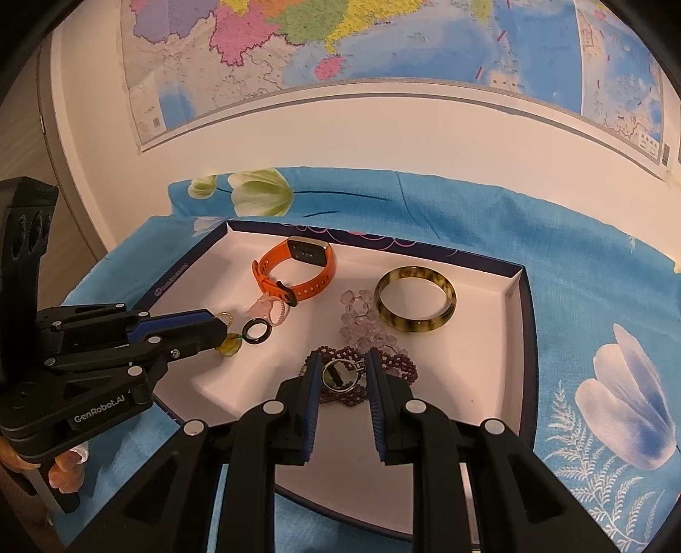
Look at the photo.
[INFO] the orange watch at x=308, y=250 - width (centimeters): 6.6
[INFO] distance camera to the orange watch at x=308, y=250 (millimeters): 223
